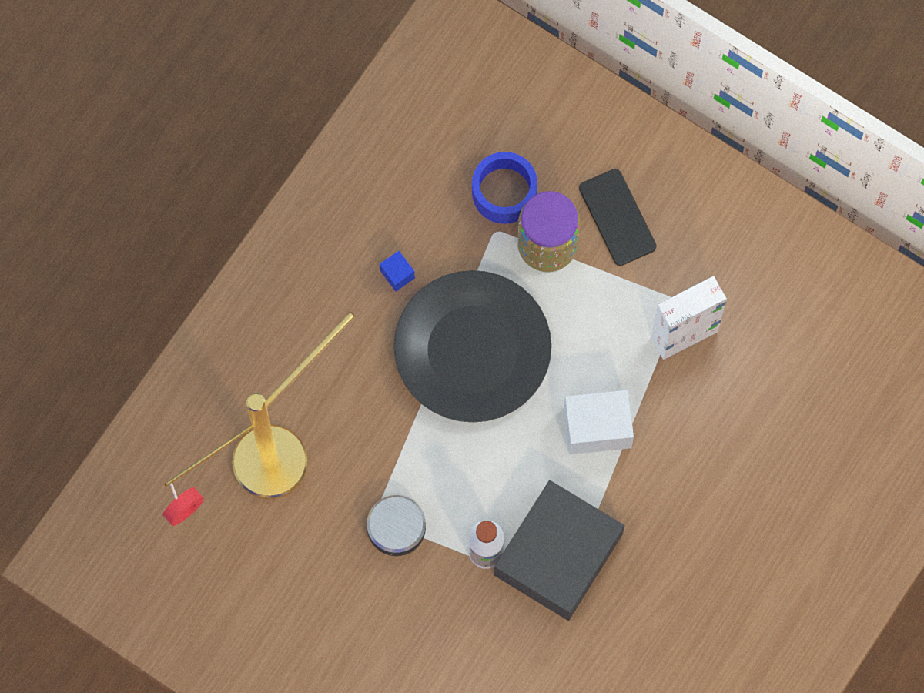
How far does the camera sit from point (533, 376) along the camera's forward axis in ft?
16.166

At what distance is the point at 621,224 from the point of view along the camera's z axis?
5000 mm

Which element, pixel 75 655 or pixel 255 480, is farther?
pixel 75 655

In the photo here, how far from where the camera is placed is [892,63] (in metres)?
5.760

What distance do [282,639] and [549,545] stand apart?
0.408 metres

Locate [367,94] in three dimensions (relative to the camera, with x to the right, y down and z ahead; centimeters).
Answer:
(-14.2, -38.0, 506.4)

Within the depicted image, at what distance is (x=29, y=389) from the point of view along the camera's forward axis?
560.7 centimetres

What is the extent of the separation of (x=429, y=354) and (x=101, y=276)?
2.994 ft

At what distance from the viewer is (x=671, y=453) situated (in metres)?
4.916

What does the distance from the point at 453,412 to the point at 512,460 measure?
11.2 cm

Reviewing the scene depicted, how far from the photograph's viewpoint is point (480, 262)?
499.3cm

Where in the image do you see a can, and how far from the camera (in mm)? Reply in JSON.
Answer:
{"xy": [396, 525], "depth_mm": 4851}

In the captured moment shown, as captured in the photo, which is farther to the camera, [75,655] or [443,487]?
[75,655]

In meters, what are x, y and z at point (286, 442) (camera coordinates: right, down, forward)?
(-0.256, 0.140, 4.906)

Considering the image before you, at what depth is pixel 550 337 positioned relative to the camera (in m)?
4.938

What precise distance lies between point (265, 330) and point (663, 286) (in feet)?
1.946

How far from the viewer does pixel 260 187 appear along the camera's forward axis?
18.705 feet

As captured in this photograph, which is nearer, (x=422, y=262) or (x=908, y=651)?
(x=422, y=262)
